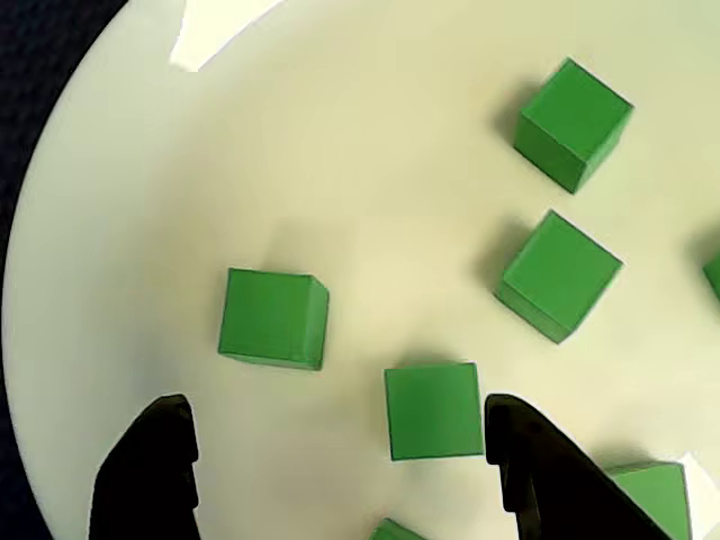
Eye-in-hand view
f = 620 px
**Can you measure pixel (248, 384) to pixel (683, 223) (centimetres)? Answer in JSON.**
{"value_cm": 14.7}

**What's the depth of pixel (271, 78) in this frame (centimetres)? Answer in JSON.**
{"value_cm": 20.2}

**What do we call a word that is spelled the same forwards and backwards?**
A word that reads the same in both directions is called a palindrome.

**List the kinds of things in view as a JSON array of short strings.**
["green cubes", "pale round surface", "black gripper fingers", "dark textured background"]

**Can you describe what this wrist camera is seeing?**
The camera looks down on a pale, round surface with several green cubes spread over it. Two black gripper fingers reach in from the bottom of the view, and a dark textured area shows past the rim on the left.

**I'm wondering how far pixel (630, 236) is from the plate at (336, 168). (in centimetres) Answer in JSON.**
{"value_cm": 9.6}

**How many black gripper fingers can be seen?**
Two black gripper fingers can be seen.

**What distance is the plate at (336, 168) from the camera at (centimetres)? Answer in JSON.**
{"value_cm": 19.4}

